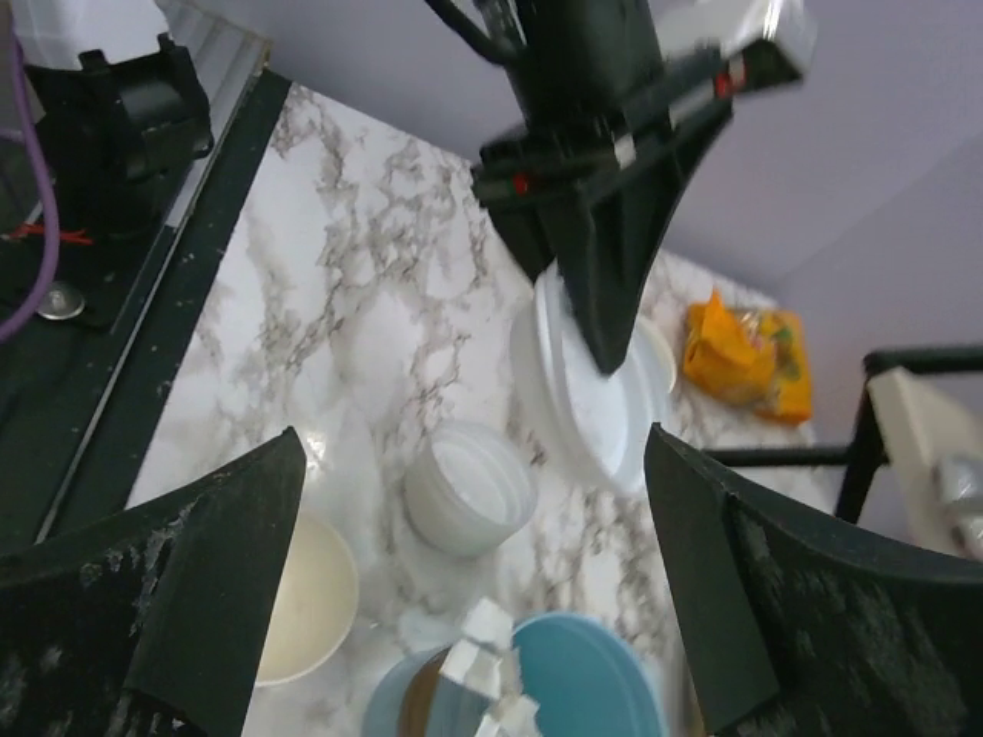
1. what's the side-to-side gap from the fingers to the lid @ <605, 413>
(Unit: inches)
Right: 2.0 in.
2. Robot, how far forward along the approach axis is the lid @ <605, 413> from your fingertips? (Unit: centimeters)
~6.4 cm.
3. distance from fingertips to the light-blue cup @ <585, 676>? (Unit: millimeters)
~237 mm.
